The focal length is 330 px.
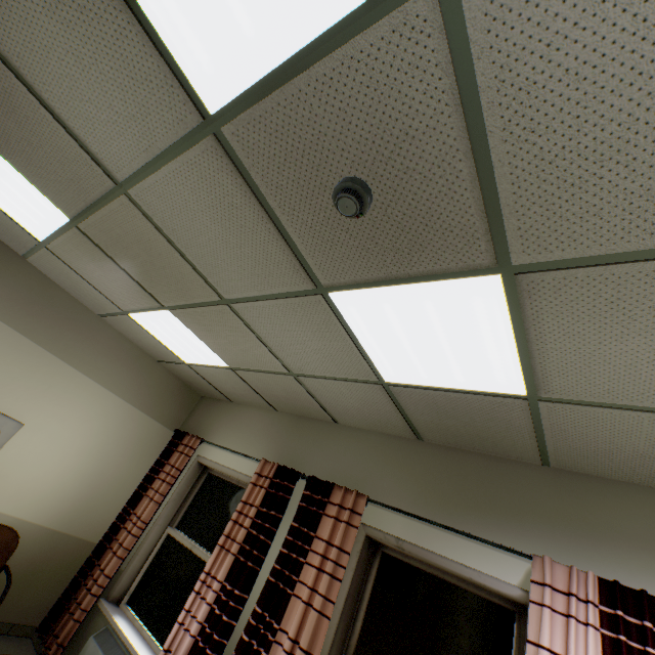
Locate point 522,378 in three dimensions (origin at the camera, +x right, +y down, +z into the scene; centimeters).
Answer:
(111, 29, 187)

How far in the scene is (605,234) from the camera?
1.13m

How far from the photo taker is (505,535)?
2.39 meters

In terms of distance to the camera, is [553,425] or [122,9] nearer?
[122,9]

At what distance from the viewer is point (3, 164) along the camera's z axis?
2412 millimetres

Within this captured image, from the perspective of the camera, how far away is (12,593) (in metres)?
3.72

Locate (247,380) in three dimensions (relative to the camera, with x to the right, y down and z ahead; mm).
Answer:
(-962, 631, 3920)

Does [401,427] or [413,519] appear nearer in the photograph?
[413,519]

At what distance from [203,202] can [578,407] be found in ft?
7.95

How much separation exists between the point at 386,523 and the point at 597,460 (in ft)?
5.43

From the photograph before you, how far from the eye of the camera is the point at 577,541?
219 cm

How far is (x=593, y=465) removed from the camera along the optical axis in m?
2.25

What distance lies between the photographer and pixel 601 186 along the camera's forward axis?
103cm

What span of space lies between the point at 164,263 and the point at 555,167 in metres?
2.51

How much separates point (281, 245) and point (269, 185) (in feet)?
1.16

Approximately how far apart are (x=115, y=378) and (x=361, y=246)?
4446 millimetres

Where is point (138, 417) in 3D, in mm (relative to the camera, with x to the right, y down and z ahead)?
(-2766, 1312, 4797)

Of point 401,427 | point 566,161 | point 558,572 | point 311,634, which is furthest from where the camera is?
point 401,427

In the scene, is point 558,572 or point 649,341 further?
point 558,572

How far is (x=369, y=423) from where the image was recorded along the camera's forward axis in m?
3.35

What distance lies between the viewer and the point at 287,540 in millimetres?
2973

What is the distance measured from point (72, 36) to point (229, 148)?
0.76 metres

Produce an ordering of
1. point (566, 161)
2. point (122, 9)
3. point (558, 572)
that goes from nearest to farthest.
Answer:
point (566, 161), point (122, 9), point (558, 572)
